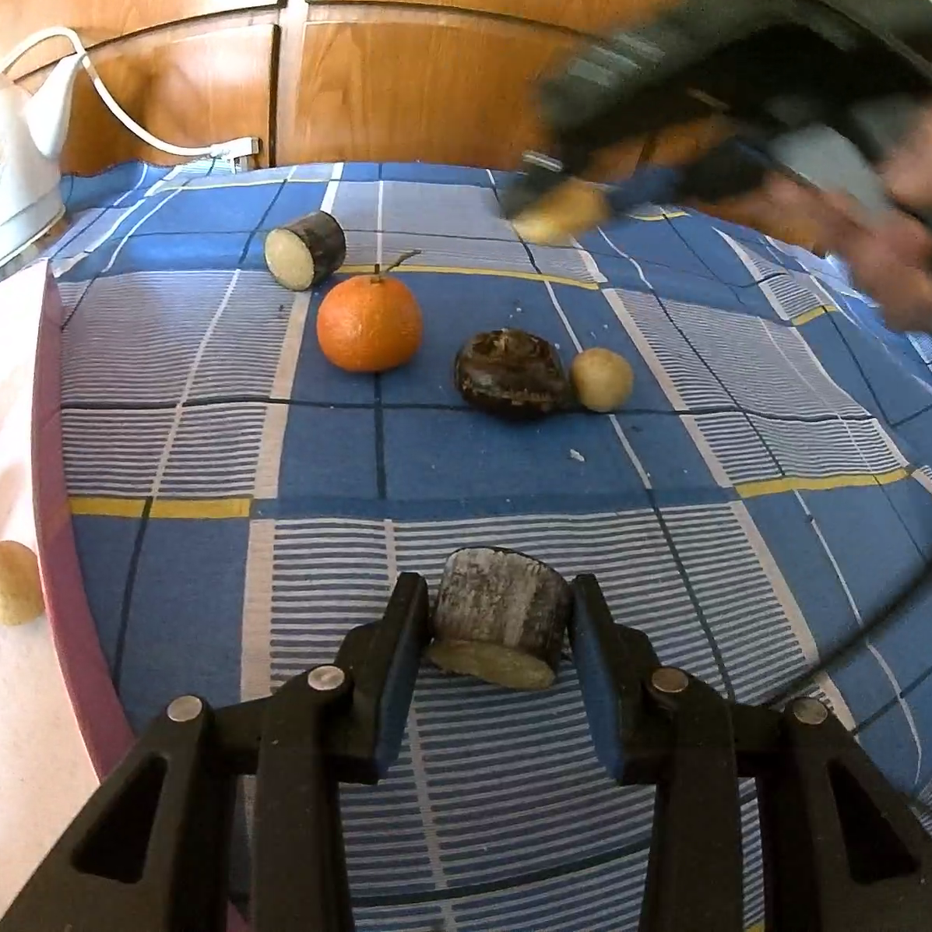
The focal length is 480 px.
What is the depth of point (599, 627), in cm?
9.2
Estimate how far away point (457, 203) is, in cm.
32.3
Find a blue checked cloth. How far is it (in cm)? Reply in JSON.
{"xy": [790, 455], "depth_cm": 20.7}
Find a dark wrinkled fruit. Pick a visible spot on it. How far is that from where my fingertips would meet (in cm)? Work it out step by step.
Where the fingertips would meet: pixel (493, 586), depth ≈ 13.1 cm
Dark wrinkled fruit: pixel (508, 371), depth ≈ 16.9 cm
Forward = object depth − fingertip depth = 16.9 − 13.1 = 3.8 cm
Right of the fingertips ≈ 0.5 cm
Down from the fingertips ≈ -6.7 cm
Straight-line distance = √(forward² + right² + down²) = √(3.8² + 0.5² + (-6.7)²) = 7.7 cm
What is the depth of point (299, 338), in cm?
19.0
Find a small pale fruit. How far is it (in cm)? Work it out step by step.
Position in the image: (599, 371)
Edge pixels: (592, 348), (613, 410)
Span in the image = √((613 − 592)² + (410 − 348)²) = 65 px
Real span ≈ 2.6 cm
Distance from the camera = focal length × real span / span in the image = 480 × 2.6 / 65 = 19.2 cm
